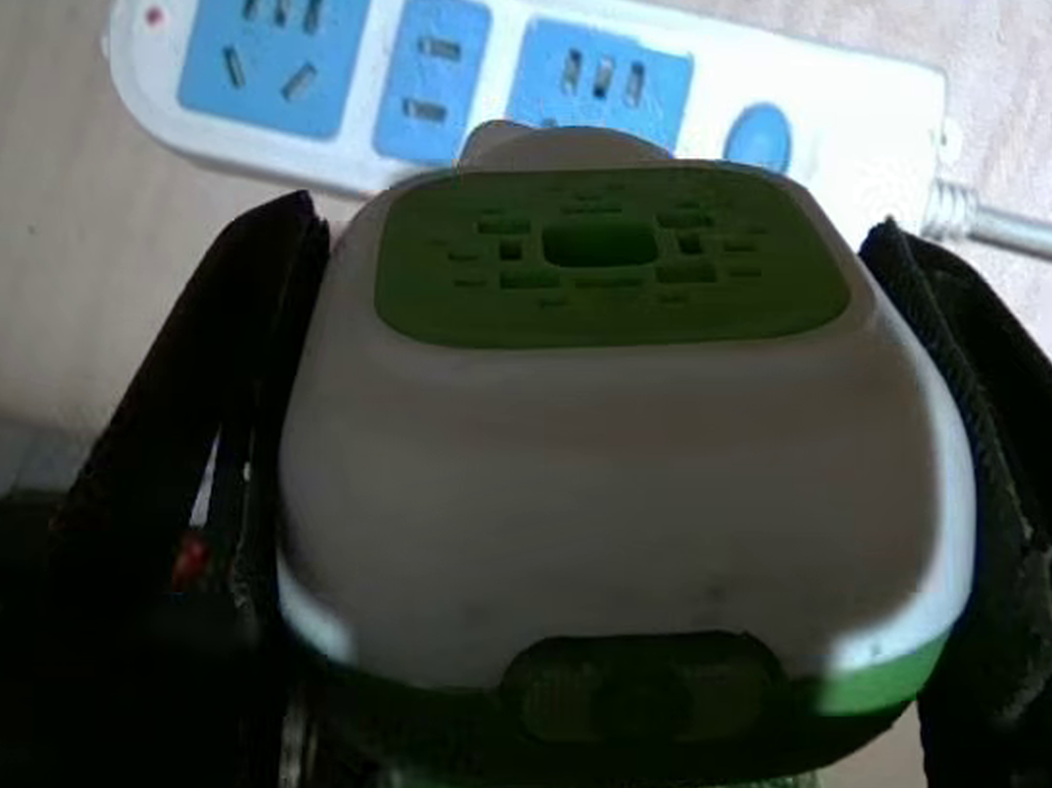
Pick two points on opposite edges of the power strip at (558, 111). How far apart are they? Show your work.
Physical size ≈ 17.9 cm
Edges: (111, 14), (929, 192)
Apparent size = √((929 - 111)² + (192 - 14)²) = 837 px
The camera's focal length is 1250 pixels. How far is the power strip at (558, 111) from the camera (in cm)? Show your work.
Depth = focal length × physical size / apparent size = 1250 × 17.9 / 837 = 26.7 cm
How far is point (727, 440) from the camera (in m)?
0.079
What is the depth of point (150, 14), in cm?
27.5
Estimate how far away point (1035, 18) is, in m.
0.276
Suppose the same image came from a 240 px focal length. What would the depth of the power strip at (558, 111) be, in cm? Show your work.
Depth = focal length × physical size / apparent size = 240 × 17.9 / 837 = 5.1 cm
